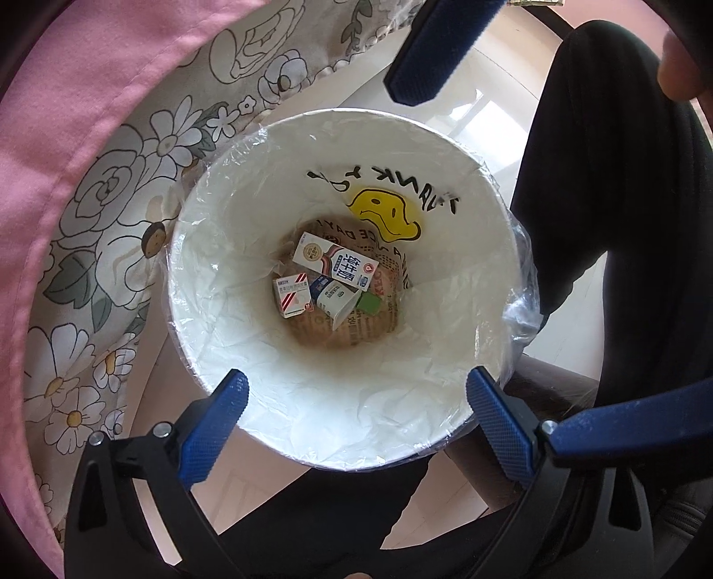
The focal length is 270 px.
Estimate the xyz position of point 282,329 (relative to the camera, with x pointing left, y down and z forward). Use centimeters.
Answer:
(10.5, 4.6, 35.8)

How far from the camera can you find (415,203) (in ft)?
0.831

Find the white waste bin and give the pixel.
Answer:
(250, 178)

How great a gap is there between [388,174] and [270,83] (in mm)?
136

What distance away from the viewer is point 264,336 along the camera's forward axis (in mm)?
282

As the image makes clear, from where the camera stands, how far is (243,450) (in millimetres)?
473

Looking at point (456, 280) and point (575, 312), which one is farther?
point (575, 312)

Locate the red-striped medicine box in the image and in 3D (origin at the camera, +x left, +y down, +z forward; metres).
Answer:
(292,297), at (0.095, 0.002, 0.378)

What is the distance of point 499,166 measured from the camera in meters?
0.497

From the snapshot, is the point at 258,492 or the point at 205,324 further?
the point at 258,492

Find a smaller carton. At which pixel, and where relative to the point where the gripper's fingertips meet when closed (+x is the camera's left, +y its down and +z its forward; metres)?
[334,299], offset (0.036, -0.029, 0.266)

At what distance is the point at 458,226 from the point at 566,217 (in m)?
0.109

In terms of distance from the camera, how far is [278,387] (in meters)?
0.223

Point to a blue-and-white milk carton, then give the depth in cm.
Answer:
(335, 264), 39.8 cm

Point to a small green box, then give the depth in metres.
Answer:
(369, 304), 0.417 metres

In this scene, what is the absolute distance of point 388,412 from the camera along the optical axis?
0.729 ft

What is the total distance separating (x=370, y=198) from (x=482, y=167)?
0.477 ft

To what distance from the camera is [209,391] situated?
0.150 metres

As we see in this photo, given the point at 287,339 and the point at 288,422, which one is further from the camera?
the point at 287,339

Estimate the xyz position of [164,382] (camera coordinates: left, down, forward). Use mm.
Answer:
(414, 184, 447)

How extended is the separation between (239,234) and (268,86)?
130 millimetres

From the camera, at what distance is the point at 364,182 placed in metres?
0.256

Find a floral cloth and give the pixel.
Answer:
[112, 214]
